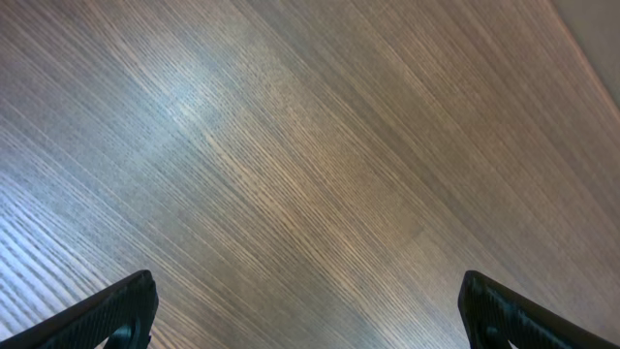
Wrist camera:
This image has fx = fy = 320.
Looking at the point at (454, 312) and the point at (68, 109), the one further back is the point at (454, 312).
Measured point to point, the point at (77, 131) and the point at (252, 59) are 14.4 centimetres apart.
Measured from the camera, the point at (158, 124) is 24.5 centimetres away.
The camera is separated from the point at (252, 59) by 26.4 centimetres.
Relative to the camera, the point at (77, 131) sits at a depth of 23.2 centimetres.
